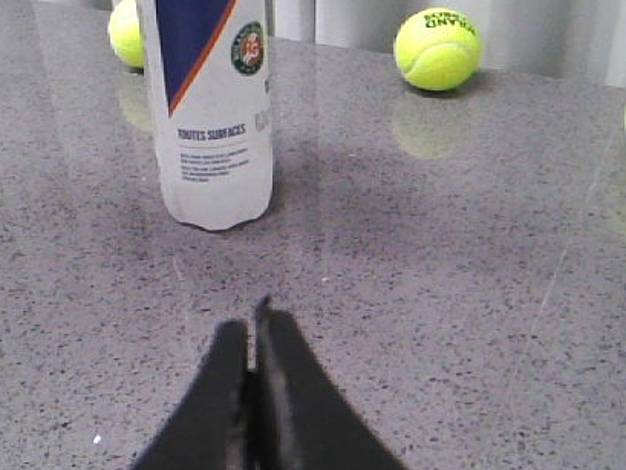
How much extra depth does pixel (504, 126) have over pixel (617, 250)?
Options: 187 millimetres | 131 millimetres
131 millimetres

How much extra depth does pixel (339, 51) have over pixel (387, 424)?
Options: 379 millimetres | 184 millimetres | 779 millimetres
379 millimetres

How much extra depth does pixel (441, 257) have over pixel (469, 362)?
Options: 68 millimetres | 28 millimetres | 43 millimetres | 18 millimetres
68 millimetres

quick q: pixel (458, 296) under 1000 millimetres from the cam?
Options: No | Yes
Yes

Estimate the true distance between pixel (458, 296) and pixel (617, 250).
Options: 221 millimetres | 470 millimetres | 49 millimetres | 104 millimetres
104 millimetres

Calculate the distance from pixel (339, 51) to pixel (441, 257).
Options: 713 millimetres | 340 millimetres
340 millimetres

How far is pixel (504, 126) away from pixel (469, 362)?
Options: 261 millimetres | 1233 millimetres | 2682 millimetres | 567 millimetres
261 millimetres

